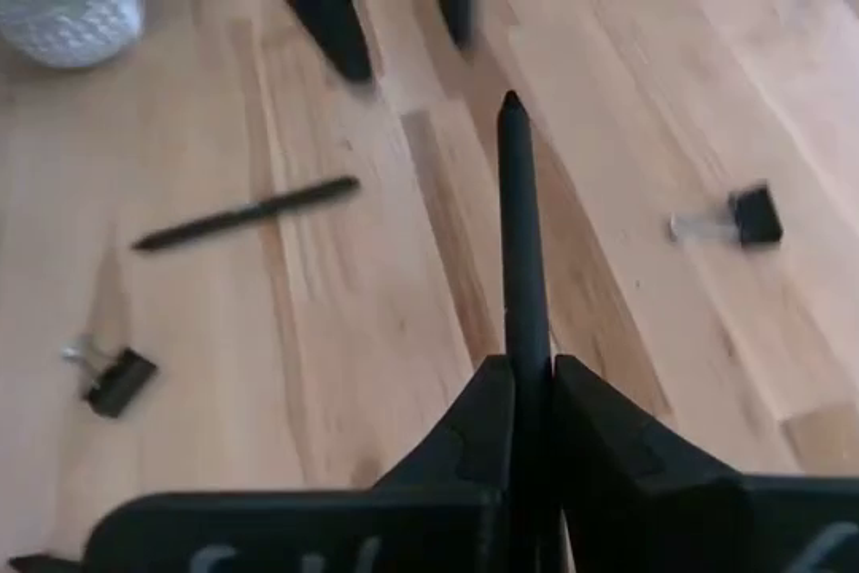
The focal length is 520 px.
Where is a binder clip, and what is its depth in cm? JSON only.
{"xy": [118, 374], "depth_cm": 26.8}
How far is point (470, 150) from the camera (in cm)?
32.0
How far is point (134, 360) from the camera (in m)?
0.271
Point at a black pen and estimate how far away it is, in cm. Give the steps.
Position in the image: (331, 190)
Opposite edges: (132, 247), (358, 182)
Apparent span = √((358 - 132)² + (247 - 182)²) = 235 px
True span ≈ 14.2 cm
Distance = focal length · true span / apparent span = 520 · 14.2 / 235 = 31.4 cm
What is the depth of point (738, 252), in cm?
27.8
